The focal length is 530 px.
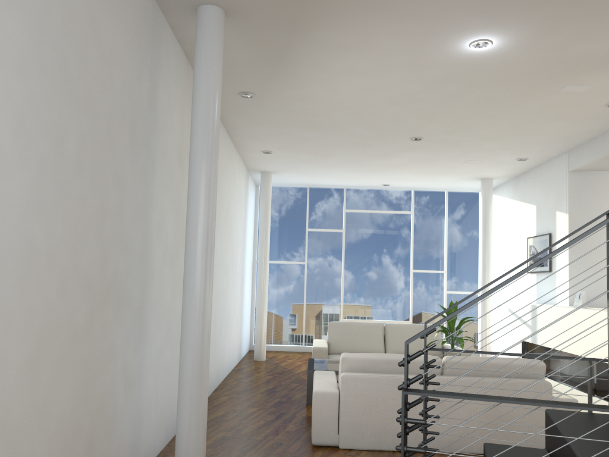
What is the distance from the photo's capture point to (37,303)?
5.27ft

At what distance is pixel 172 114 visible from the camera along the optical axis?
308 cm

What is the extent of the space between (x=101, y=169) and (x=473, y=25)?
6.79 ft

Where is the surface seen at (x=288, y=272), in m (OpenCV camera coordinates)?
(-0.24, 0.45, 7.75)

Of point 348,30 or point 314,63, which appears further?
point 314,63

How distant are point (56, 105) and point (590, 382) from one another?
7.62 ft

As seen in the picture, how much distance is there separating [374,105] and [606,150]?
7.18 ft

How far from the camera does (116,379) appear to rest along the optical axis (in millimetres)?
2291

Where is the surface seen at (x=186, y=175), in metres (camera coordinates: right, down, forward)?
(-0.77, -0.44, 3.46)

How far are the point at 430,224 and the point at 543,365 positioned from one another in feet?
15.3

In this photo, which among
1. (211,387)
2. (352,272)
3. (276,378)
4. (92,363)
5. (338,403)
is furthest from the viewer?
(352,272)

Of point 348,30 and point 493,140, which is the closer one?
point 348,30

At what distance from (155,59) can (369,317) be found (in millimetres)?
5644

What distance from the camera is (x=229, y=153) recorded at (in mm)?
5254

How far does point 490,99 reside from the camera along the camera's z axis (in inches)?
155

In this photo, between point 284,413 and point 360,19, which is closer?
point 360,19

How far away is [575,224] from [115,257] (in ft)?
15.3

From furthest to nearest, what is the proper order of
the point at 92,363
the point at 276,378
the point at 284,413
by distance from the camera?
the point at 276,378 → the point at 284,413 → the point at 92,363

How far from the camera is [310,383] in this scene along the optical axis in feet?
14.1

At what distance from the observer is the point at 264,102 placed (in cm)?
416

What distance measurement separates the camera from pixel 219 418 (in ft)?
12.5

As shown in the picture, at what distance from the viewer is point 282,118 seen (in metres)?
4.57

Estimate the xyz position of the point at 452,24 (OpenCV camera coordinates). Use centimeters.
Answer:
(79, -117, 283)
